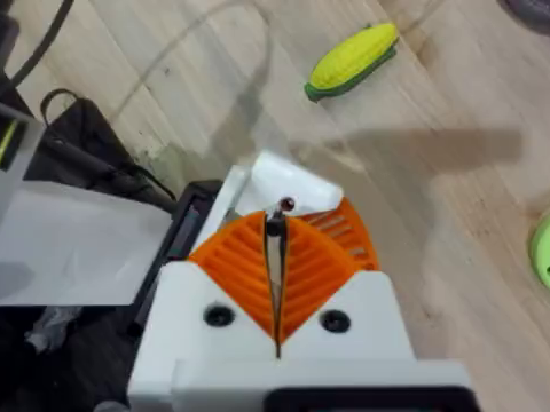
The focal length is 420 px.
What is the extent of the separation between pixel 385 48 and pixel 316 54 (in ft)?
0.209

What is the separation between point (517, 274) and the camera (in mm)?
384

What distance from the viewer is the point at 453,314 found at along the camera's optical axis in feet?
1.321

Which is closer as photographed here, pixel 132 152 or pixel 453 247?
pixel 453 247

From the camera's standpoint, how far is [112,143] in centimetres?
43.6

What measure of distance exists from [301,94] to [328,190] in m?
0.191

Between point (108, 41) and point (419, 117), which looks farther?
point (108, 41)

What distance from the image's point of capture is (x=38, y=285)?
18.7 centimetres

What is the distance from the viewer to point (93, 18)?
425mm

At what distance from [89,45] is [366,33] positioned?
0.923 feet

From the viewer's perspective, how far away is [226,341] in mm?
122

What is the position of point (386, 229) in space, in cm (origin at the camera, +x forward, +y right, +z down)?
(40.1, 10.6, 2.2)

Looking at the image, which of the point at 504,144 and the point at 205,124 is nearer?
the point at 504,144

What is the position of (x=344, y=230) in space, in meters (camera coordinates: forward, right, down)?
(0.234, 0.038, 0.014)

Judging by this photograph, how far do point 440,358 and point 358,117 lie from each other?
9.72 inches

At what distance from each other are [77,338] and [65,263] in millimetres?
1678

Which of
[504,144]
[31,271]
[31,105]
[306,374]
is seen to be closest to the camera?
[306,374]

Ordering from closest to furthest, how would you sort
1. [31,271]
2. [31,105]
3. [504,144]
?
[31,271], [504,144], [31,105]

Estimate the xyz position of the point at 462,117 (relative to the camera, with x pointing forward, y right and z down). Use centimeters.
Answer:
(37.0, 16.4, -7.8)

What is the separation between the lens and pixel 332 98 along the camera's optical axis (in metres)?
0.390

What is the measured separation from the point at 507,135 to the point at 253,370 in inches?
13.64

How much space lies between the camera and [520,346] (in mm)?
395

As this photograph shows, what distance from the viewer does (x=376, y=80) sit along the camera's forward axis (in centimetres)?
38.0
